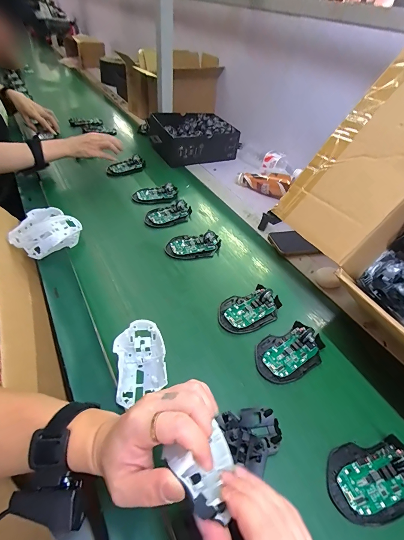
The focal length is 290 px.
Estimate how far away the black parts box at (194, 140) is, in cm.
95.3
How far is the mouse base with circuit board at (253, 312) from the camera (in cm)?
49.2
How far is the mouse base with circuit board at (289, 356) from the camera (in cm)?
43.9
